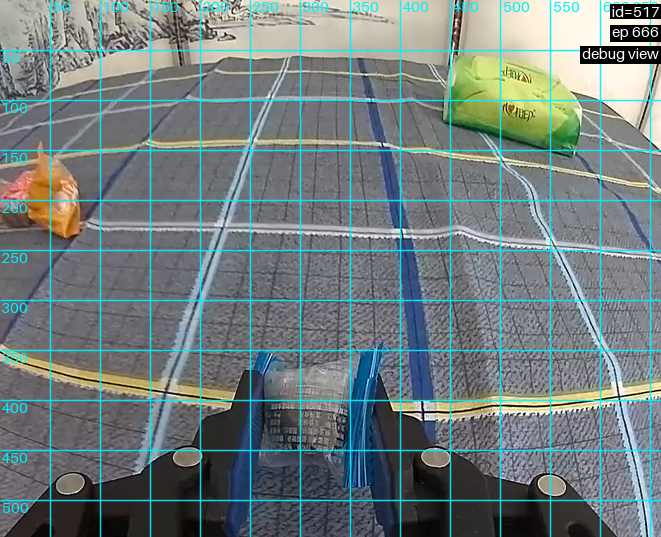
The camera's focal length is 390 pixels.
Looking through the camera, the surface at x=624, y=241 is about 9.1 inches away.
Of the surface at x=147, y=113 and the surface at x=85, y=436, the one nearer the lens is the surface at x=85, y=436.
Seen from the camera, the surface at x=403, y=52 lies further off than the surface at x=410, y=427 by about 20.3 inches.
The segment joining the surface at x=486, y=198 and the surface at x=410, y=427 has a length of 8.1 inches.
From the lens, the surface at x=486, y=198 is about 10.1 inches away.
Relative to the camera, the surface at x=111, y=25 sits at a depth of 21.6 inches.
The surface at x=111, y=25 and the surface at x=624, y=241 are 32.6 inches apart.
